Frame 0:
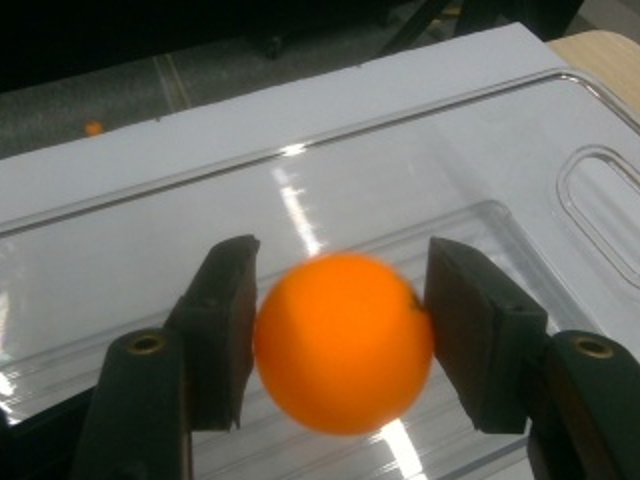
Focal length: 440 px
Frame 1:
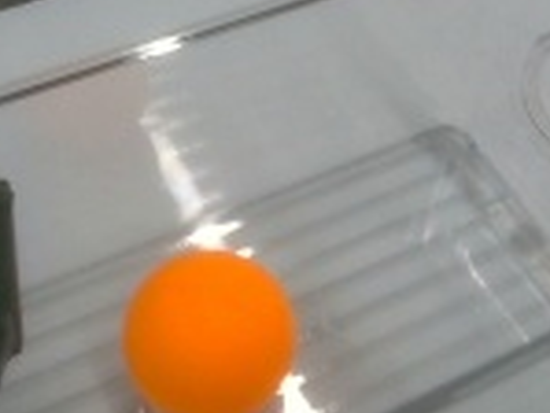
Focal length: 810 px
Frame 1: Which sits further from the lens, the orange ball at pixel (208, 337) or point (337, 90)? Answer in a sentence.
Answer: My answer is point (337, 90).
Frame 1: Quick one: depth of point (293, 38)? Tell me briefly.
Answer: 0.205 metres, roughly.
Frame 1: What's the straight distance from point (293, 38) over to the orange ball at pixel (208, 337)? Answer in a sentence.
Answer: It's about 0.080 metres.
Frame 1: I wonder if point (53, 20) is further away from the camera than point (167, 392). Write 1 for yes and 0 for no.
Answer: 1
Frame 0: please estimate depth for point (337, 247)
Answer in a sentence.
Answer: Its depth is about 0.198 metres.
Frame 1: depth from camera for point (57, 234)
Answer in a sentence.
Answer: That's 0.229 metres.
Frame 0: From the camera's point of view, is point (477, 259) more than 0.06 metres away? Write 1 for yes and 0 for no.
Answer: 1
